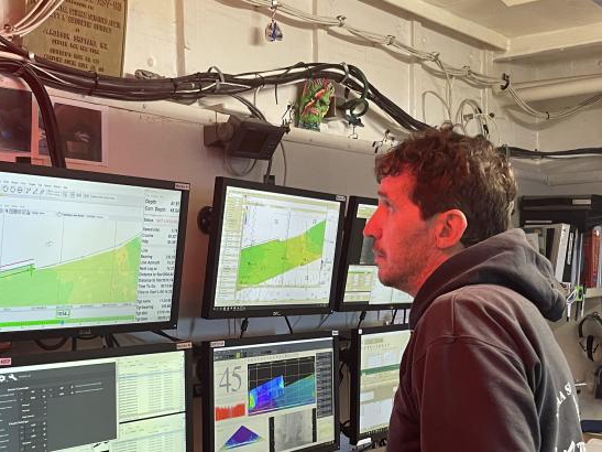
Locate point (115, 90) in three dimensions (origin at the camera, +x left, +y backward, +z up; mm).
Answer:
(483, -1925, 350)

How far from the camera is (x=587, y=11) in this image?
3.43 meters

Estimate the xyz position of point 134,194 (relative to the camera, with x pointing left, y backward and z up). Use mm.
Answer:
(396, -1767, 75)

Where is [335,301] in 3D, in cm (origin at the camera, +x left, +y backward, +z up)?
(-11, -248, -25)

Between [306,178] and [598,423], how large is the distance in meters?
2.12

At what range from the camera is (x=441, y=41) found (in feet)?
11.6

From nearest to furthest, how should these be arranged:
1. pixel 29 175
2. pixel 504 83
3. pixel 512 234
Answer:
pixel 512 234 → pixel 29 175 → pixel 504 83

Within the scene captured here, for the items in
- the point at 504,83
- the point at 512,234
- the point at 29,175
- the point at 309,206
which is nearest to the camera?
the point at 512,234

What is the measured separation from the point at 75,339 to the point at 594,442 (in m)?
2.54

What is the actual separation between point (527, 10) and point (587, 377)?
1.92 m

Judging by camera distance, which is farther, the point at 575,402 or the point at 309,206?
the point at 309,206

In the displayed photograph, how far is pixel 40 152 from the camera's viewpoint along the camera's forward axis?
5.84 ft

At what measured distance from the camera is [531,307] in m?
1.17

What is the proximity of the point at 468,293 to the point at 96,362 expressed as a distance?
0.94 metres

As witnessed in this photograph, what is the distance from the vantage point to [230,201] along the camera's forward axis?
2.04m

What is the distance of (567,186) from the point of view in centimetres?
422

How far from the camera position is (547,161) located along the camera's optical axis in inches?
164

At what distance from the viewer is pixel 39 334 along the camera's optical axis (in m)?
1.61

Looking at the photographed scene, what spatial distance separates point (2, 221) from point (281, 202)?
2.91 feet

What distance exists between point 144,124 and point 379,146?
1.15 meters

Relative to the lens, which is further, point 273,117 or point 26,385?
point 273,117

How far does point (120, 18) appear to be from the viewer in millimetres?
2022

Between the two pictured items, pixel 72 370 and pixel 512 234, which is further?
pixel 72 370
